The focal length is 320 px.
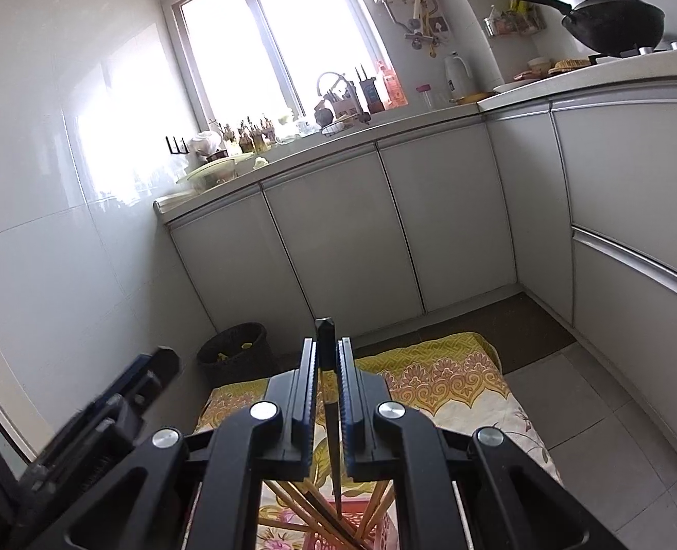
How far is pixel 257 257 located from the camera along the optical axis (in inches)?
43.14

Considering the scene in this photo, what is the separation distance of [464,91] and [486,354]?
1265 mm

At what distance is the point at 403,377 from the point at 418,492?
547mm

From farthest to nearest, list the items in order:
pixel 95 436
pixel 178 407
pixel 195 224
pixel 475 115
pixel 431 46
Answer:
pixel 431 46
pixel 195 224
pixel 475 115
pixel 178 407
pixel 95 436

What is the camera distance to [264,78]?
4.830ft

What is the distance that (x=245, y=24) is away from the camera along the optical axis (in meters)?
1.351

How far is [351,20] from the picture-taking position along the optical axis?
1.335m

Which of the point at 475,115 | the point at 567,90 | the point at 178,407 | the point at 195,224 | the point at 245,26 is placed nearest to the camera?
the point at 567,90

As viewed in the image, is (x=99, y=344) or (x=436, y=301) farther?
(x=436, y=301)

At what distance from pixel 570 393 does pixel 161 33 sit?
2506 mm

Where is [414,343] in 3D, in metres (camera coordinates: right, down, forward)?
(0.285, 0.256, 1.154)

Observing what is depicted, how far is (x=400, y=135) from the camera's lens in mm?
953

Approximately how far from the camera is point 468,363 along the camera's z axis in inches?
20.97

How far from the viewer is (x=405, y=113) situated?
1392 mm

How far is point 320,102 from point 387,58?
0.421 meters

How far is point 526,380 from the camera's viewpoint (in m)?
0.786

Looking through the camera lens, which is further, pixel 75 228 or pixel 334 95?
pixel 334 95

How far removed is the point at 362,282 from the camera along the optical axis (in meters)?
1.130

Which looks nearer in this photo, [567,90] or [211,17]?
[567,90]

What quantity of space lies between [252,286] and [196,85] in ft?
4.181

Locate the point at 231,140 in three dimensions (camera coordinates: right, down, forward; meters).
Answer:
(-0.559, -0.705, 1.499)

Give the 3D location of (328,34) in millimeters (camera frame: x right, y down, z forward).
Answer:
(-41, -1313, 1373)

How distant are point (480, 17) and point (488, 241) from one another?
3.313 feet
